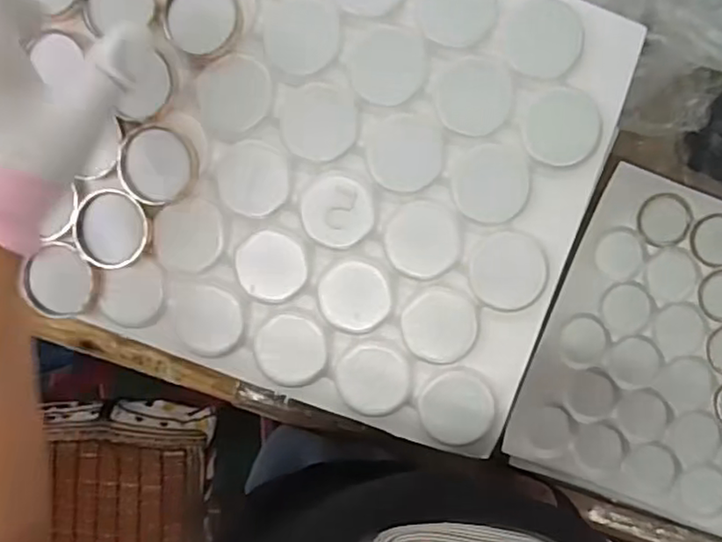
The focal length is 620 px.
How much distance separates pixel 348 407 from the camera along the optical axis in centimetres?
40.9

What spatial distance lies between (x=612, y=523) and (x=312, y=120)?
507 millimetres

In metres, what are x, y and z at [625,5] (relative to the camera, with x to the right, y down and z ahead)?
(0.198, -0.199, 0.442)

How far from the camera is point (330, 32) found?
0.39 m

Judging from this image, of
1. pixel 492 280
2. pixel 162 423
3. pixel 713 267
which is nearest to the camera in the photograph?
pixel 492 280

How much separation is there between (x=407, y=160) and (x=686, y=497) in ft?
1.55

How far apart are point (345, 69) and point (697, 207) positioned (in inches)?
15.36

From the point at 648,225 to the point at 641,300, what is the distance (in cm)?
7.5

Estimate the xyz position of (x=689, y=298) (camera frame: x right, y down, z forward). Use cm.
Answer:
(32.7, 2.6, 58.4)

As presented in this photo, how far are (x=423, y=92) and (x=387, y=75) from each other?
25 millimetres

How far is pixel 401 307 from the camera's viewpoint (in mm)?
397

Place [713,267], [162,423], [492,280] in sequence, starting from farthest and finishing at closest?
[162,423], [713,267], [492,280]

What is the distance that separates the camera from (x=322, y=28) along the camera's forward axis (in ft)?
1.28

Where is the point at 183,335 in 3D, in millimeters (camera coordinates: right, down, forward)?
(-116, 42, 423)

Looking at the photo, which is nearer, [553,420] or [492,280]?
[492,280]

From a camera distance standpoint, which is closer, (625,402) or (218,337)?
(218,337)

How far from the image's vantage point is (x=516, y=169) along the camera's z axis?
37.9cm

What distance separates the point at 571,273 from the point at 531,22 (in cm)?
28.7

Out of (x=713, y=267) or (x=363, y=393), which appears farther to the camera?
(x=713, y=267)

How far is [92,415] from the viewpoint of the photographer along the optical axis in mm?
973

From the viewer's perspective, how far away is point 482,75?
379 millimetres

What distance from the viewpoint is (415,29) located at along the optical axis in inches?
15.03

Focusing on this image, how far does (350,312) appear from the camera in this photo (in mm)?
400
